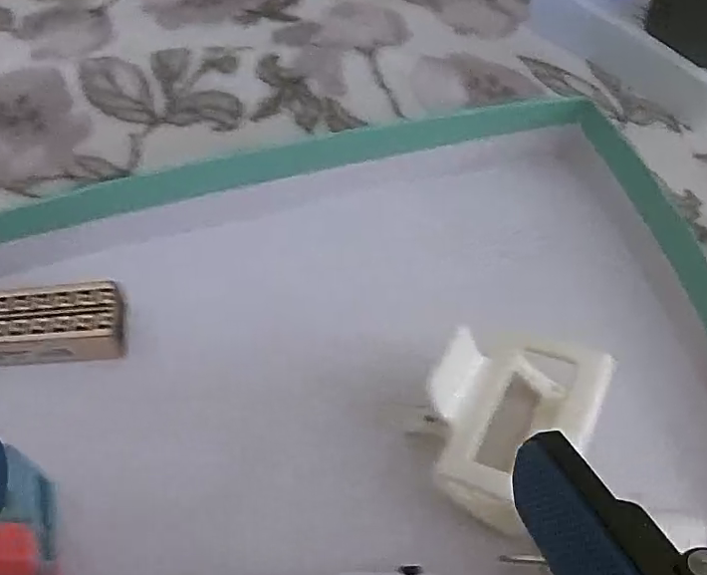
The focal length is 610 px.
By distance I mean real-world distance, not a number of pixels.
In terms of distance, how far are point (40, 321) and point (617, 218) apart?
0.687 ft

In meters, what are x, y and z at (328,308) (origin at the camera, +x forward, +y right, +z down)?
(0.198, -0.008, 0.007)

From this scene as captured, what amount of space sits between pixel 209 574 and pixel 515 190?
172 mm

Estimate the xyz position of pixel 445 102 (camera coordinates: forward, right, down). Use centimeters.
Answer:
(25.7, 4.2, -7.9)

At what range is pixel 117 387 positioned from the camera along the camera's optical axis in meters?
0.18

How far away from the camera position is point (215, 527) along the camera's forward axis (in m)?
0.16

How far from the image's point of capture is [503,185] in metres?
0.23

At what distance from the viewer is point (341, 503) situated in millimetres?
166

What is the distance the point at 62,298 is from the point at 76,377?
0.03 metres

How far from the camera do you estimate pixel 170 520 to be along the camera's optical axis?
0.520 feet

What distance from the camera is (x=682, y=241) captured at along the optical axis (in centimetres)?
19.5

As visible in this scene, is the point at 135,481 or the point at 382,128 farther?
the point at 382,128

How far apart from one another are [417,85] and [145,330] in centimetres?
15.8

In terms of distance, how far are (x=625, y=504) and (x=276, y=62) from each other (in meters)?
0.23

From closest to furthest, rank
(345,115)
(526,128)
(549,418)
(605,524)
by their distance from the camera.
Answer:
(605,524) < (549,418) < (526,128) < (345,115)

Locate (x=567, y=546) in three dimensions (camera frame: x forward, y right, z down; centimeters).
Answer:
(9.0, 3.6, 4.2)

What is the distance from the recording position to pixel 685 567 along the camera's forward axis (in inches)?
2.80

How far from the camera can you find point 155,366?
0.18 m

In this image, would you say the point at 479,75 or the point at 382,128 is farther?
the point at 479,75

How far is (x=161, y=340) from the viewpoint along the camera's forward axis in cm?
18.7

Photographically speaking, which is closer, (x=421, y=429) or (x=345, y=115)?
(x=421, y=429)

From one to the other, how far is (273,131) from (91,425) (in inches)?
5.43

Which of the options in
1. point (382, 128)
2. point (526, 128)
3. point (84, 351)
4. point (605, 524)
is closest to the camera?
point (605, 524)
